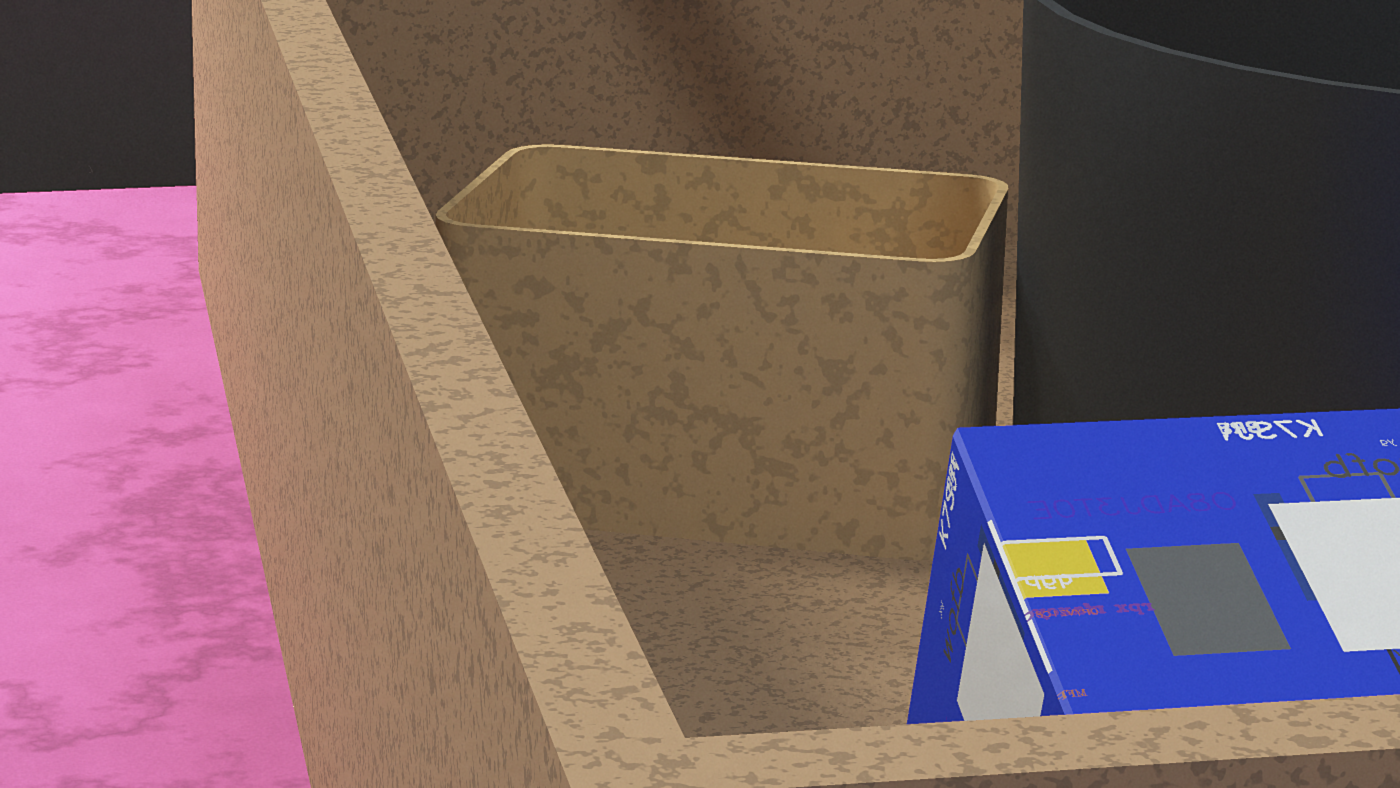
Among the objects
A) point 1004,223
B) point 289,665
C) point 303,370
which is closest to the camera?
point 303,370

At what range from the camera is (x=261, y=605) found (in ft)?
2.137

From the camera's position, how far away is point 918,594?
65.7 cm

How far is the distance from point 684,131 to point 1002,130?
0.287 ft

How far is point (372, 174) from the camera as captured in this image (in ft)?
1.608

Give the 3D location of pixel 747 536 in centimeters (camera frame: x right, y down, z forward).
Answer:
(1.0, 2.9, 68.1)

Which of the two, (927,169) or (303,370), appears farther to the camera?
(927,169)

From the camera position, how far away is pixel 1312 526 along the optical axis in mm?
458

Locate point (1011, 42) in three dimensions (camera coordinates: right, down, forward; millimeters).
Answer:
(83, -94, 893)

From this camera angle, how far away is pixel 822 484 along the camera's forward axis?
0.674 meters

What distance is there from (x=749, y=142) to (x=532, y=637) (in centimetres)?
57.6

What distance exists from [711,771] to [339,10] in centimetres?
58.6

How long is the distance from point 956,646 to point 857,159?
1.423 feet

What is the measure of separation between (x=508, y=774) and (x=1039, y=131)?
0.342 meters

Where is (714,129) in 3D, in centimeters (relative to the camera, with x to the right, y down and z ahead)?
(0.4, -7.0, 88.4)

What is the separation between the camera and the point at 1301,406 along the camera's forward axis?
0.593 m

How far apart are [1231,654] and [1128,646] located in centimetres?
1.4

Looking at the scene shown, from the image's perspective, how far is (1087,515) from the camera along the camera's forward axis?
456 mm

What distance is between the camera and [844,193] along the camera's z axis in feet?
2.394

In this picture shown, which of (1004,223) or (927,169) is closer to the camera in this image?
(1004,223)

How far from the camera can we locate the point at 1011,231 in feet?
2.983

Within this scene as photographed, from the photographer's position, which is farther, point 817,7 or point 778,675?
point 817,7

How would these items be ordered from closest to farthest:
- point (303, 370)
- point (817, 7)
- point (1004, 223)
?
point (303, 370) → point (1004, 223) → point (817, 7)
